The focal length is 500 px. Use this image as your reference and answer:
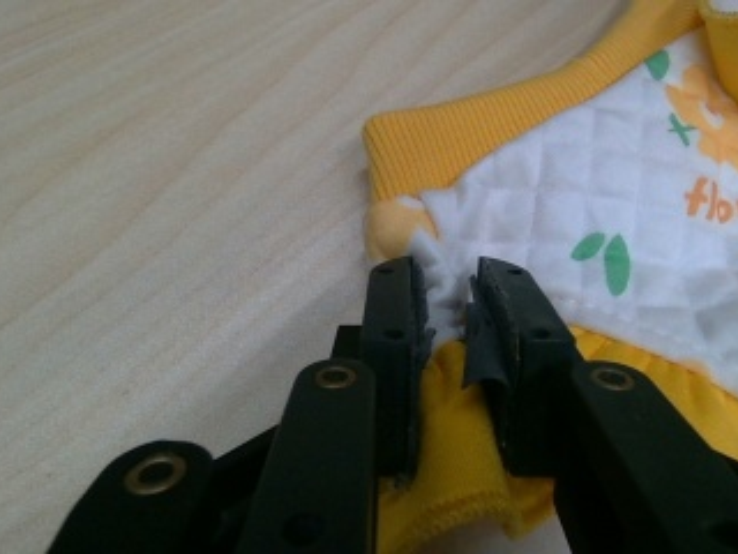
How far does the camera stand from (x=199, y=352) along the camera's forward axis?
114mm

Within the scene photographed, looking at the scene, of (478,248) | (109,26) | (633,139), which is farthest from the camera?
(109,26)

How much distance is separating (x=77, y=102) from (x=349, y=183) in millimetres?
75

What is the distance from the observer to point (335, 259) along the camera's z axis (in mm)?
123

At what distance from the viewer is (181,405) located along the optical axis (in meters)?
0.110

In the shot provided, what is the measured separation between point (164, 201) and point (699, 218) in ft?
0.434

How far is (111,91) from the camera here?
13.8 centimetres

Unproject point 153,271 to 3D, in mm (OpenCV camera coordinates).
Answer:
(-50, -1, 120)

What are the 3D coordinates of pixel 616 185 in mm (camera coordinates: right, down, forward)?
(61, -23, 119)

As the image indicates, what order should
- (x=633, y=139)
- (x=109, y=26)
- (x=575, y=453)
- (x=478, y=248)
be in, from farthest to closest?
(x=109, y=26), (x=633, y=139), (x=478, y=248), (x=575, y=453)

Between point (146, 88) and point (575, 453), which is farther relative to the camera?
point (146, 88)

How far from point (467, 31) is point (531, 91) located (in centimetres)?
4.2

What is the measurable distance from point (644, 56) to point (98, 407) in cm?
16.2

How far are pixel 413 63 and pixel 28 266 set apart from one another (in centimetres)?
11.2

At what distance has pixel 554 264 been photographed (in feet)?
0.348

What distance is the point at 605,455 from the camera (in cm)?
5.5

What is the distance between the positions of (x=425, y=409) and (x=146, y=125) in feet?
0.345

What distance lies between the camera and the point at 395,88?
142mm

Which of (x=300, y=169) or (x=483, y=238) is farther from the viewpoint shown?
(x=300, y=169)

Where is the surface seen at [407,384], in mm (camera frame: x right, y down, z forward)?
(6, 16, 75)

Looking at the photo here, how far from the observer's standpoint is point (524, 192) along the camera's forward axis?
11.4 centimetres

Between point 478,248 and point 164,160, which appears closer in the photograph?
point 478,248

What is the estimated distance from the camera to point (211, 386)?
0.111 m
